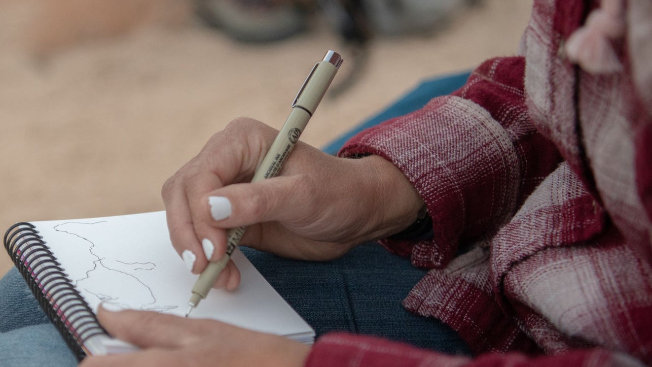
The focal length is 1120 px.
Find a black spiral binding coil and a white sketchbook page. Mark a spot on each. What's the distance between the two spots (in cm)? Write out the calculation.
Black spiral binding coil: pixel (52, 287), depth ≈ 48.5 cm
White sketchbook page: pixel (159, 274), depth ≈ 51.6 cm
Gap across the image ≈ 4.3 cm
Depth gap = 51.6 − 48.5 = 3.1 cm
Distance = √(gap across the image² + depth gap²) = √(4.3² + 3.1²) = 5.3 cm
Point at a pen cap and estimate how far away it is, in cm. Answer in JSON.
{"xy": [318, 82], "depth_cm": 54.0}
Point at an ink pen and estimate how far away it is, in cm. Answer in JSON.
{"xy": [275, 160], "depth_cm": 52.0}
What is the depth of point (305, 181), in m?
0.513
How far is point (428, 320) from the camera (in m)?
0.532
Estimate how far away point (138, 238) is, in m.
0.543
